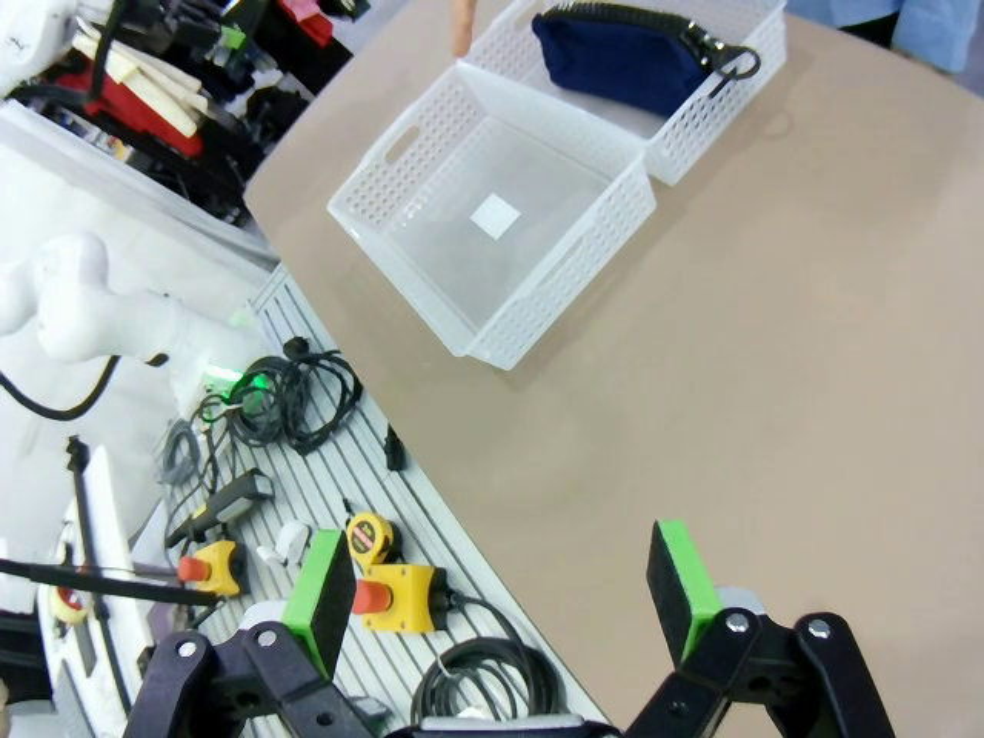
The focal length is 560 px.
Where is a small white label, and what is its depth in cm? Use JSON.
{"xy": [494, 216], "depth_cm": 54.1}
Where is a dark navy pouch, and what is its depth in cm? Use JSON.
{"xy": [637, 57], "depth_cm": 43.1}
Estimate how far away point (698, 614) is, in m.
0.097
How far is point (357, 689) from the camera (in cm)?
60.9
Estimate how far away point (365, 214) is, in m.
0.596
